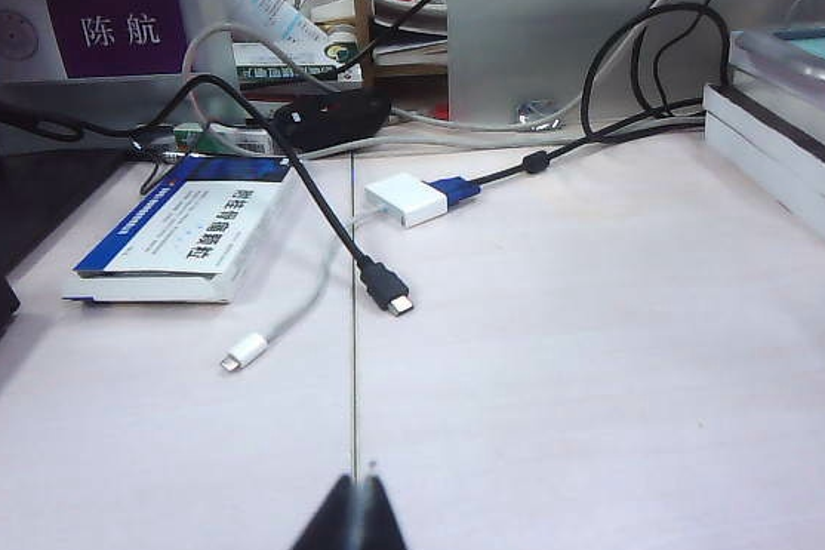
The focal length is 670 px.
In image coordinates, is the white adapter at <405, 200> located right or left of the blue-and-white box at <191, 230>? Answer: right
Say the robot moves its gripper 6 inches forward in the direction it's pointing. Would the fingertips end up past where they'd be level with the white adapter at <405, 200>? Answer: No
